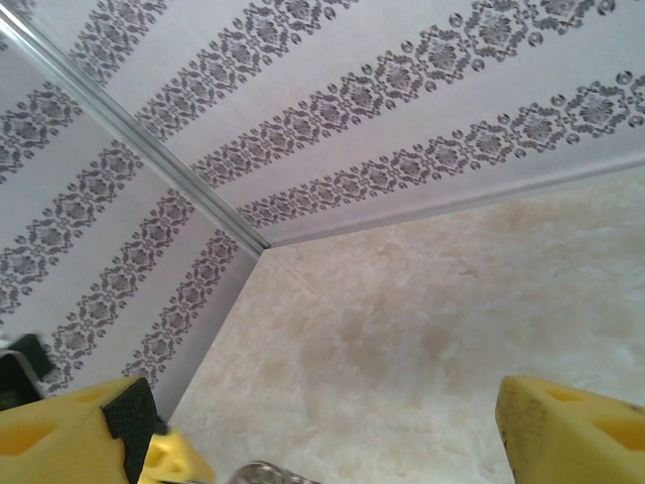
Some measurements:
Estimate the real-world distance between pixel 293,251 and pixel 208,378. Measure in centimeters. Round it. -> 29
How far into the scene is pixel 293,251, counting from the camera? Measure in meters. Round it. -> 0.81
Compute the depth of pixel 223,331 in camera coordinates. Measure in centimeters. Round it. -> 79
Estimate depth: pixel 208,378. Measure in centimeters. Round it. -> 71
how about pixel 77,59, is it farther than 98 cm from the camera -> no
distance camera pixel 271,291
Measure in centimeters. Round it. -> 76
